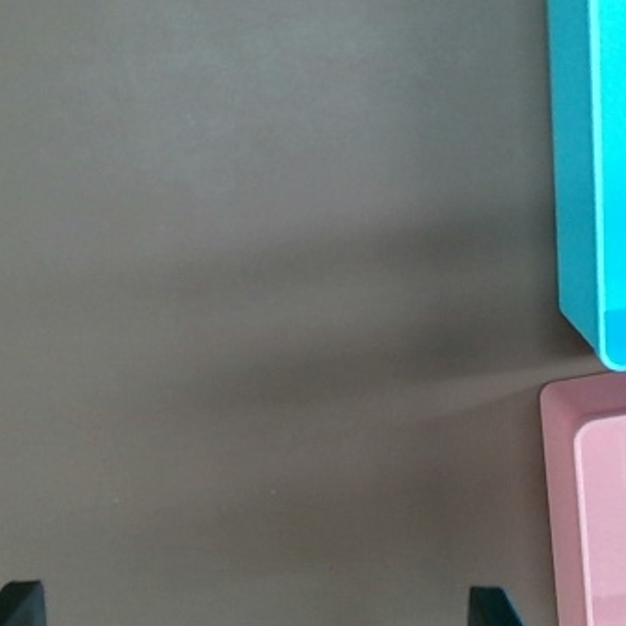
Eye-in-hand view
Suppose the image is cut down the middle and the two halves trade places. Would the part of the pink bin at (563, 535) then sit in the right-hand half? no
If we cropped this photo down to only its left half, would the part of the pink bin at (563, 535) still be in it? no
